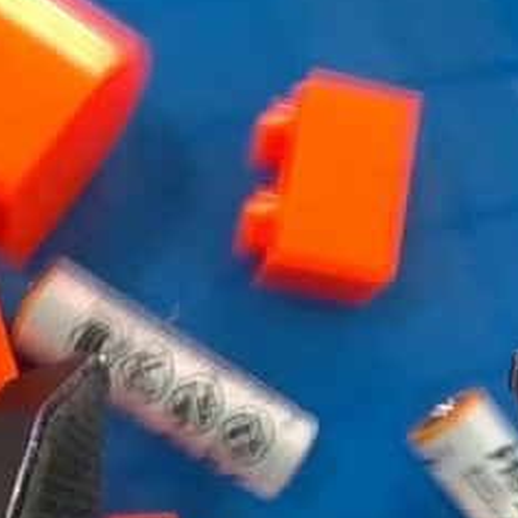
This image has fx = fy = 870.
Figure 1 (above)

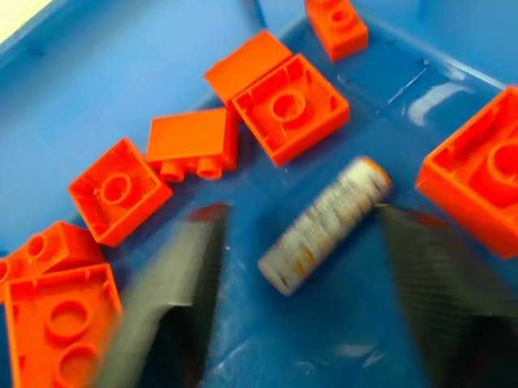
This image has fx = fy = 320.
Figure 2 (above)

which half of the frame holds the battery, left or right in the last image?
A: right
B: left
A
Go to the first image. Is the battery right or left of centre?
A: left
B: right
A
